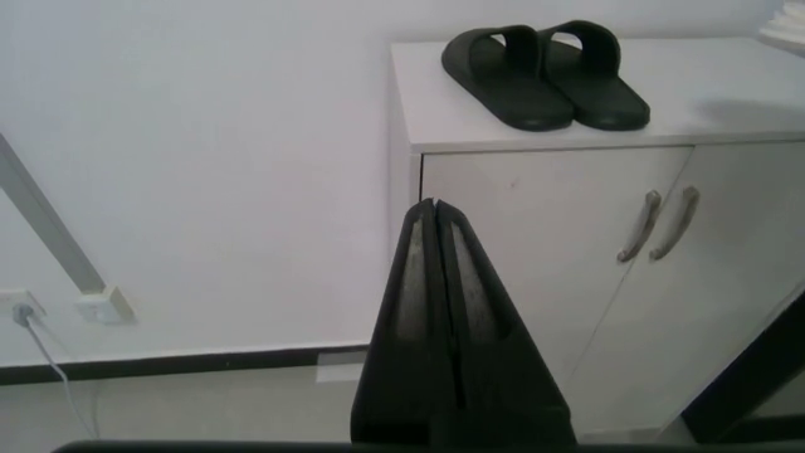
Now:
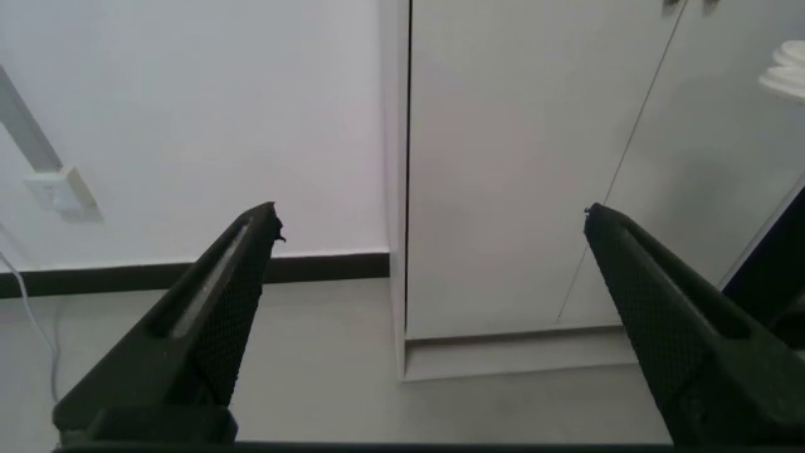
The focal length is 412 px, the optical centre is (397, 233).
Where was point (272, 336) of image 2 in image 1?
[288, 420]
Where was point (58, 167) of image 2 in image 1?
[102, 289]
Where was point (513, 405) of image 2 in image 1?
out of view
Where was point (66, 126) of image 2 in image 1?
[109, 260]
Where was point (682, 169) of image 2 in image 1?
[636, 342]
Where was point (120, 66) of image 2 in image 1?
[159, 217]
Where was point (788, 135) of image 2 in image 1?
[721, 319]
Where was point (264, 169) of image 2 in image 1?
[283, 285]
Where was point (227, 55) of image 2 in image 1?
[253, 208]
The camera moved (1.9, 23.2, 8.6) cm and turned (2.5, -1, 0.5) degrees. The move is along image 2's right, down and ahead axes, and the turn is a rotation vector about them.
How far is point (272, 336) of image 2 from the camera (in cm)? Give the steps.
In image 1: (288, 420)
Lens distortion: small
Corrected for the turn = (288, 420) rotated by (-2.5, 1, -0.5) degrees = (295, 442)
Disparity in y = 442 − 336 = 106 px
Pixels from centre = 442 − 233 = 209 px
Depth = (focal length × move down − pixels from centre × move ahead) / disparity = (412 × 23.2 − 209 × 8.6) / 106 = (9558.4 − 1797.4) / 106 = 7761 / 106 = 73.2 cm
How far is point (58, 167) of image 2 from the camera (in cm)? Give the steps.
In image 1: (102, 289)
Lens distortion: small
Corrected for the turn = (102, 289) rotated by (-2.5, 1, -0.5) degrees = (111, 309)
Disparity in y = 309 − 167 = 142 px
Pixels from centre = 309 − 233 = 76 px
Depth = (focal length × move down − pixels from centre × move ahead) / disparity = (412 × 23.2 − 76 × 8.6) / 142 = (9558.4 − 653.6) / 142 = 8904.8 / 142 = 62.7 cm
